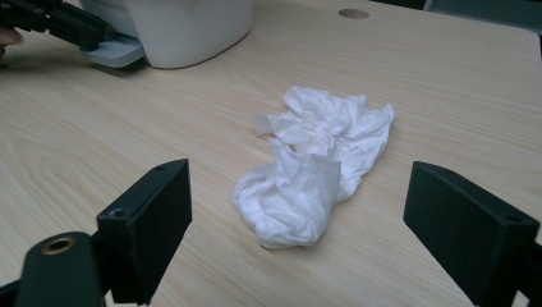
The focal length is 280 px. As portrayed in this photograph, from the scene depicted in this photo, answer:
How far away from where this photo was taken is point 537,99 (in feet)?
0.90

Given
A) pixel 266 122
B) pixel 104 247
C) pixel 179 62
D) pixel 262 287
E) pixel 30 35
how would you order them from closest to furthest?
pixel 104 247
pixel 262 287
pixel 266 122
pixel 179 62
pixel 30 35

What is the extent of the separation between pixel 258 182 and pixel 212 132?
8.4cm

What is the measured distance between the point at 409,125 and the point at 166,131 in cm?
20.9

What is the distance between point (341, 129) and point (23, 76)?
33.6cm

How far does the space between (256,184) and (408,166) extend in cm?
11.9

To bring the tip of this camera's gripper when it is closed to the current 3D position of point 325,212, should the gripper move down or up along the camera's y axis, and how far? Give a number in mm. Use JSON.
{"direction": "down", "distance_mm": 27}

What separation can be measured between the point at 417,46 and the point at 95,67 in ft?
1.29

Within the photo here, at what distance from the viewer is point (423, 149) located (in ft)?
0.72

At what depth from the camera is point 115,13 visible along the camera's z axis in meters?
0.28

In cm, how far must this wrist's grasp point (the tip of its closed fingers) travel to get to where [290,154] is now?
4.5

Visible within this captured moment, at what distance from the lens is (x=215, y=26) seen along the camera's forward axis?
30.5 centimetres

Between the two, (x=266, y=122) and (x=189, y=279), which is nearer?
(x=189, y=279)

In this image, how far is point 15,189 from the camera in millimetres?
187

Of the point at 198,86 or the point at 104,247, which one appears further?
the point at 198,86

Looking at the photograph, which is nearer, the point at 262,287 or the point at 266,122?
the point at 262,287

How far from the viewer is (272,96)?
0.892 feet

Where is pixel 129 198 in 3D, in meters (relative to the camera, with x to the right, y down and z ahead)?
(-0.035, 0.011, 0.070)

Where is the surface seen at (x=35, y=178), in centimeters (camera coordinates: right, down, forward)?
(-16.6, 1.8, 19.4)

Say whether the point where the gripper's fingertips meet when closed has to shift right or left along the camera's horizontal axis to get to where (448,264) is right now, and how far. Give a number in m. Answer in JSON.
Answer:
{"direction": "right", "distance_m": 0.043}

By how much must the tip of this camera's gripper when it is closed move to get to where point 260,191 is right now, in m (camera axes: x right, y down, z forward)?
(-0.015, 0.015, 0.049)

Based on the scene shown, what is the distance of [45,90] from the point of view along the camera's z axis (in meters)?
0.28

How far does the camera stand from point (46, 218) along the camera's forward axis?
0.562 ft

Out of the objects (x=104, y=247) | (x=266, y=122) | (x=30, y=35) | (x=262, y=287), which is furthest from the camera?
(x=30, y=35)

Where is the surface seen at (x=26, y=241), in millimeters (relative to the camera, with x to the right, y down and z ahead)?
(-142, 51, 161)

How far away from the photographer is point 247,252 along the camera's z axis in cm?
15.8

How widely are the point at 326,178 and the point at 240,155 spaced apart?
7.7 cm
